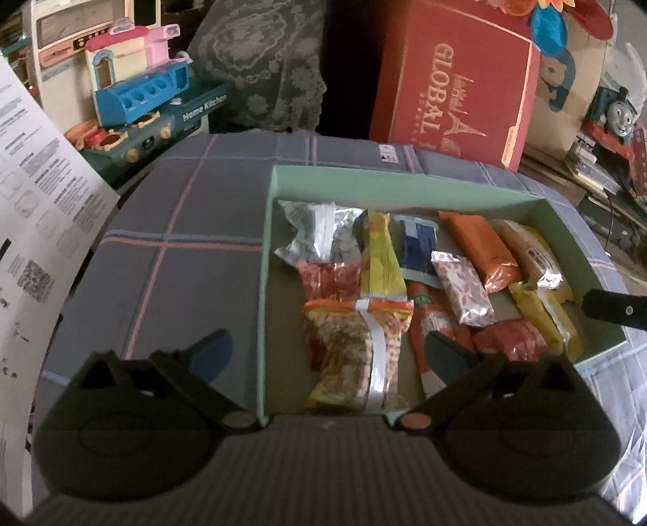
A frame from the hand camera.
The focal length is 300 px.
Comparing point <301, 516> and the mint green box at <266, 242>, the smaller distance from the camera belongs to point <301, 516>.
The depth of the grey patterned cushion at <263, 65> minus the depth of point <100, 326> comes out to 52.7 cm.
The z-distance from the camera to the orange-and-yellow noodle snack bag at <359, 356> is 17.4 cm.
The 3D distance between the plaid-covered table at <182, 242> and the grey patterned cushion at <263, 65> comes to 71.4 cm.
The straight-line distance between point <264, 96> and the mint green box at <266, 242> is 77.5 cm.
Seen from the camera, point <238, 19> lies at a depth of 72.0 cm.
Looking through the camera, point <119, 69> is about 47.8 cm away.
